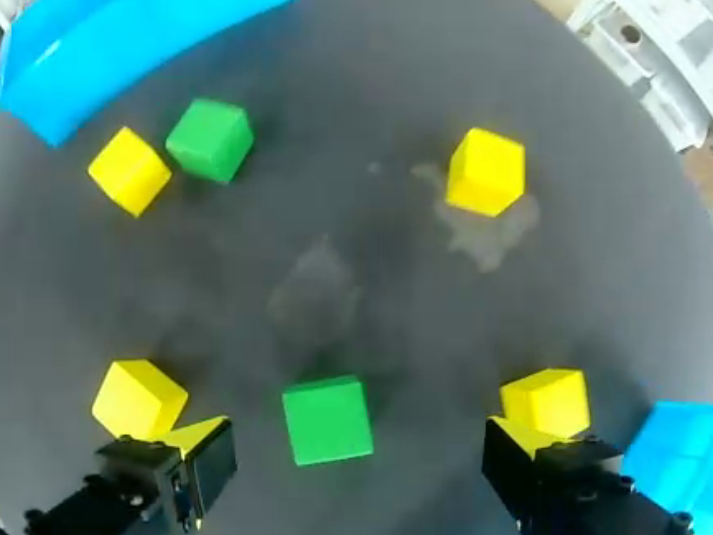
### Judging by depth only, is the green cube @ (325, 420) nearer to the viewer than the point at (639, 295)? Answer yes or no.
Yes.

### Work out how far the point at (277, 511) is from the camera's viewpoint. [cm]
13.0

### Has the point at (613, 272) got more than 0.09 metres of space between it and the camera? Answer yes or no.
Yes.

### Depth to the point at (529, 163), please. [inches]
7.0

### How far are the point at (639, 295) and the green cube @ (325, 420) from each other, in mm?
196

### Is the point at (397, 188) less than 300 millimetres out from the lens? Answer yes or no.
Yes.

